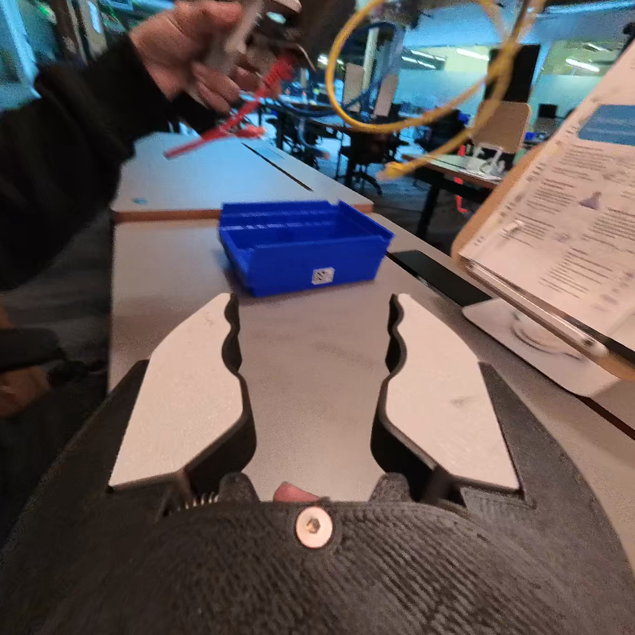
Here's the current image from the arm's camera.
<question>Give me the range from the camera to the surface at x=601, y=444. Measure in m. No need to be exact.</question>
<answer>Its depth is about 0.38 m.</answer>
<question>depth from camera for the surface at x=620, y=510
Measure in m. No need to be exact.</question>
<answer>It's 0.32 m away.</answer>
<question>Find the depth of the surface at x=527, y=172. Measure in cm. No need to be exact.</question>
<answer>Looks like 49 cm.</answer>
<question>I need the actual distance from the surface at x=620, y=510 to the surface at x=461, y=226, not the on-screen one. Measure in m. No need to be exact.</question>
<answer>It comes to 3.42 m.</answer>
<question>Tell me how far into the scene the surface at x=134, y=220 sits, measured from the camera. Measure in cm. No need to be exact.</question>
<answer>Close to 72 cm.</answer>
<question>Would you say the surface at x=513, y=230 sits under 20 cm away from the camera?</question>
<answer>No</answer>
